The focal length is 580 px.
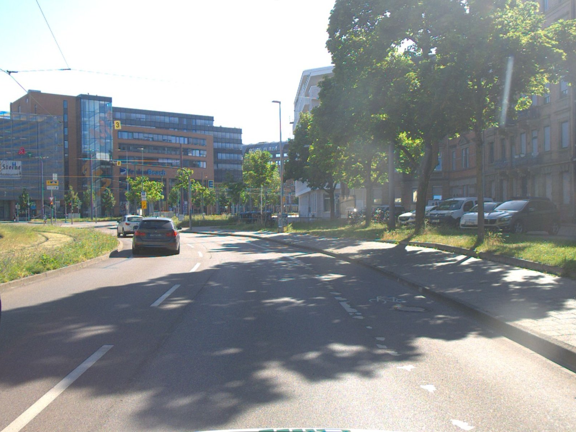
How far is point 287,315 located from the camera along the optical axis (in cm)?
876

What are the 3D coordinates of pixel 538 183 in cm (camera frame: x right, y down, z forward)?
(2029, -252, 4751)

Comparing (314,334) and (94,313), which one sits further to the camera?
(94,313)

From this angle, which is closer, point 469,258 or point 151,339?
point 151,339

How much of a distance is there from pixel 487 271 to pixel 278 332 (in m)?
7.10

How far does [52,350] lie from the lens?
20.8 ft

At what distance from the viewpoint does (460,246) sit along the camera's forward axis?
1833cm

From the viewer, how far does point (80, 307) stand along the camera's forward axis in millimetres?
9264

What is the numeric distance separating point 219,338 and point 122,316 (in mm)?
2188

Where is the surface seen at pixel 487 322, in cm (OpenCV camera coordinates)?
(284, 145, 836)

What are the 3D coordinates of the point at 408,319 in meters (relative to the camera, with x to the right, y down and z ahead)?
(1.76, 1.44, 8.55)

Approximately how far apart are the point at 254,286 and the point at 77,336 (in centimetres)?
541

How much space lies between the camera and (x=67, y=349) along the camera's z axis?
6.39 metres

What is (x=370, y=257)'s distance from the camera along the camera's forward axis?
61.1 ft

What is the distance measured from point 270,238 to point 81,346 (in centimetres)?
2761

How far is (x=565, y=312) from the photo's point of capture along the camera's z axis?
26.2ft

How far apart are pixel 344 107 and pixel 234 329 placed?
50.4 feet

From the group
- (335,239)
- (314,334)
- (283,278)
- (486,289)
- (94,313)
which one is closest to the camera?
(314,334)

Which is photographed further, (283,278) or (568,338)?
(283,278)

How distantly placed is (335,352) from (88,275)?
9.21m

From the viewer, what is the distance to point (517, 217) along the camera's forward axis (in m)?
25.8

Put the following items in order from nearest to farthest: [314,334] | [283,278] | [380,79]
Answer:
[314,334]
[283,278]
[380,79]

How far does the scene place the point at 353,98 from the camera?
20.7 meters
